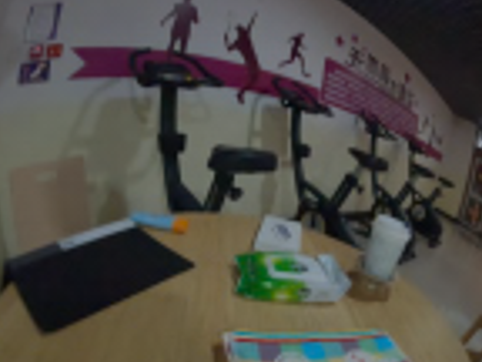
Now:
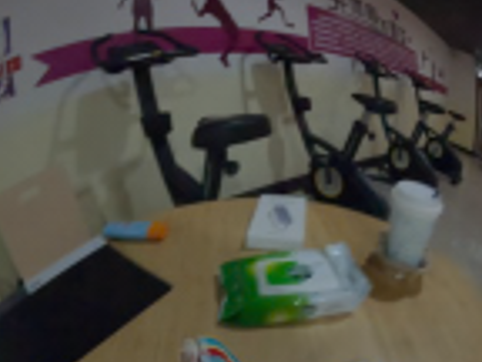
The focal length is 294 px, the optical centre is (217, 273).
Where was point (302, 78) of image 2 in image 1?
[307, 127]
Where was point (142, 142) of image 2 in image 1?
[152, 156]
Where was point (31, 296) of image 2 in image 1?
[65, 252]
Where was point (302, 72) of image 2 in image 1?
[308, 121]
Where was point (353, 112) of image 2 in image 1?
[346, 165]
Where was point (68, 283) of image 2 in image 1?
[102, 248]
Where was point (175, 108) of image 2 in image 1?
[190, 132]
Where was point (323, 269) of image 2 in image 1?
[315, 268]
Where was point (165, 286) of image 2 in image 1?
[189, 264]
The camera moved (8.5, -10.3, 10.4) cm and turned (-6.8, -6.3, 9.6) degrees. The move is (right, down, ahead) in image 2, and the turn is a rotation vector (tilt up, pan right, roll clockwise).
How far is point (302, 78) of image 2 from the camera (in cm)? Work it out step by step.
Match in image 1: (307, 127)
Lens distortion: too large to triangulate
Depth ≈ 207.5 cm
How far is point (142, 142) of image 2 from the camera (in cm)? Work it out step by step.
Match in image 1: (152, 156)
Lens distortion: too large to triangulate
Depth ≈ 178.2 cm
